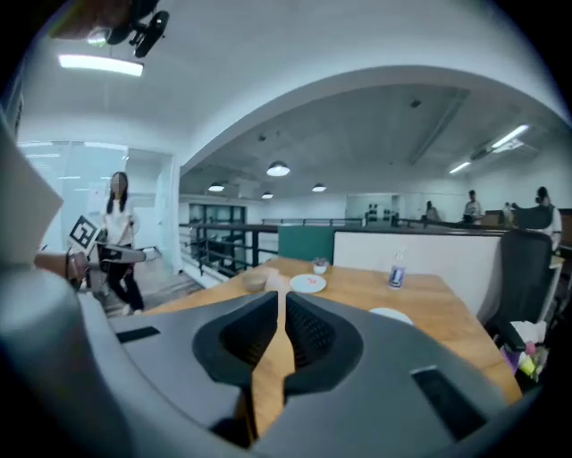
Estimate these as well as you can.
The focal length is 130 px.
Could you estimate how far the spot at pixel (x=351, y=302) is from the camera (m)? Roughly is fine.
=> approx. 0.4 m
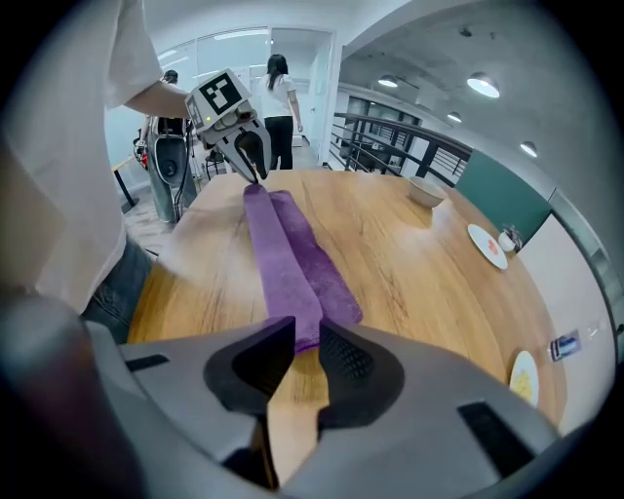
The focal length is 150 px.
Could you estimate how far the spot at pixel (x=264, y=222) is from the camera (m)? Roughly is fine.
=> approx. 0.2 m
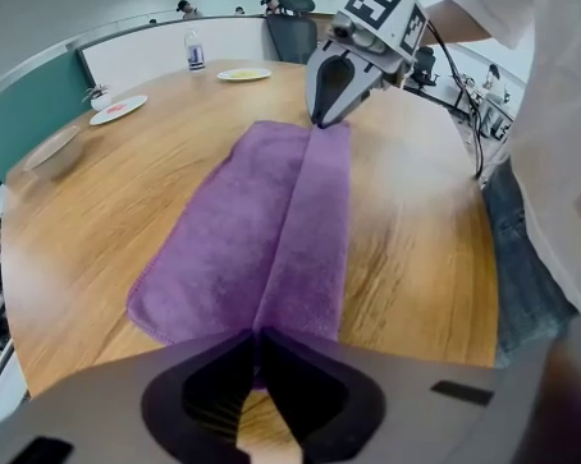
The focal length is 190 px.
Could you estimate how far the spot at pixel (x=255, y=139) is from the camera (m)? Roughly is fine.
=> approx. 0.2 m
